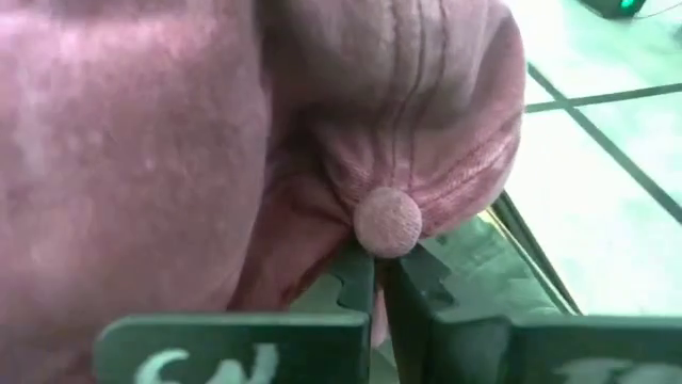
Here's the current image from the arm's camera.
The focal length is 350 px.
would the button at pixel (387, 222) be more than 30 millimeters across -> No
distance from camera to the button at pixel (387, 222) (millimetres)? Use a full sentence. -> Looking through the camera, the button at pixel (387, 222) is about 87 millimeters away.
